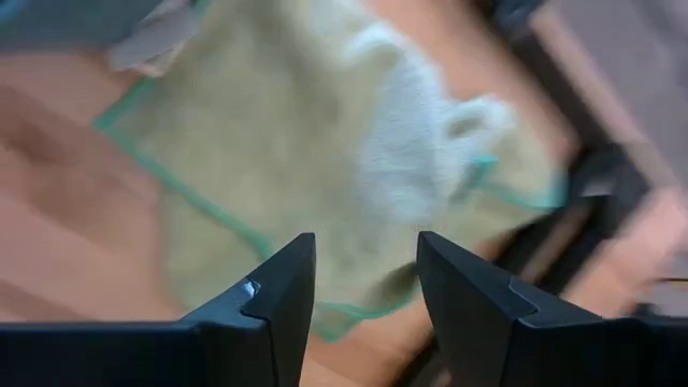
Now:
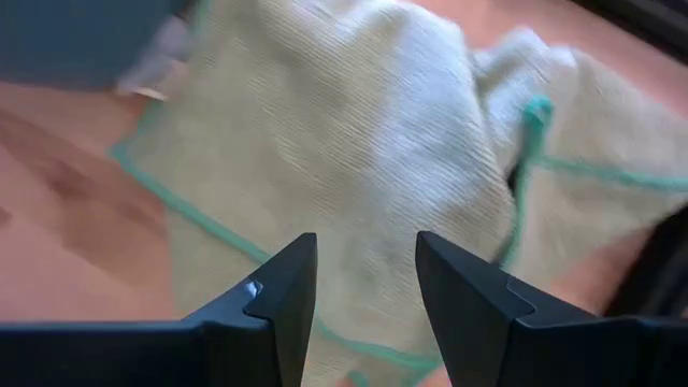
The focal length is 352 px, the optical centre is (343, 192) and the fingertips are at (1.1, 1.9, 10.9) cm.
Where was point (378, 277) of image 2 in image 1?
[354, 261]
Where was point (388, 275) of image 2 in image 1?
[362, 260]
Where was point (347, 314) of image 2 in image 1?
[325, 286]
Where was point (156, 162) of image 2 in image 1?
[150, 140]
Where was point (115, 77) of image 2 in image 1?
[107, 47]
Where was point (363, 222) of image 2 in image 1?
[346, 218]
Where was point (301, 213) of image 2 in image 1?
[292, 204]
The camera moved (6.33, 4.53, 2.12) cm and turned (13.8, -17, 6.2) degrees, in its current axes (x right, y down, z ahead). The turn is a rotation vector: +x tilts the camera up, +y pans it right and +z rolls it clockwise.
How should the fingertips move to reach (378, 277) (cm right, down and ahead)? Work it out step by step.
In image 1: (354, 261)
Lens distortion: small
With the camera's turn undone = (354, 261) rotated by (-13.8, 17, -6.2) degrees = (483, 355)
Shift in x = 483 - 378 = 105 px
Pixels from centre = 483 - 343 = 140 px
Depth = (focal length · move right - pixels from centre · move ahead) / shift = (352 · 6.33 - 140 · 2.12) / 105 = (2228.16 - 296.8) / 105 = 1931.36 / 105 = 18.4 cm
Right of the camera = (x - centre x) · depth / focal length = (378 - 343) · 18.4 / 352 = 1.8 cm
Down from the camera = (y - centre y) · depth / focal length = (277 - 192) · 18.4 / 352 = 4.4 cm
Offset = (right, down, depth) - fingertips = (1.8, 4.4, 18.4) - (1.1, 1.9, 10.9) = (0.7, 2.5, 7.5) cm
Between the fingers? no
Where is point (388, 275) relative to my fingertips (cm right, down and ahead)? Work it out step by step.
In image 1: (362, 260)
Lens distortion: small
With the camera's turn undone = (362, 260) rotated by (-13.8, 17, -6.2) degrees = (492, 354)
Shift in x = 492 - 388 = 104 px
Pixels from centre = 492 - 343 = 149 px
Depth = (focal length · move right - pixels from centre · move ahead) / shift = (352 · 6.33 - 149 · 2.12) / 104 = (2228.16 - 315.88) / 104 = 1912.28 / 104 = 18.4 cm
Right of the camera = (x - centre x) · depth / focal length = (388 - 343) · 18.4 / 352 = 2.4 cm
Down from the camera = (y - centre y) · depth / focal length = (275 - 192) · 18.4 / 352 = 4.3 cm
Offset = (right, down, depth) - fingertips = (2.4, 4.3, 18.4) - (1.1, 1.9, 10.9) = (1.3, 2.4, 7.5) cm
Between the fingers? no
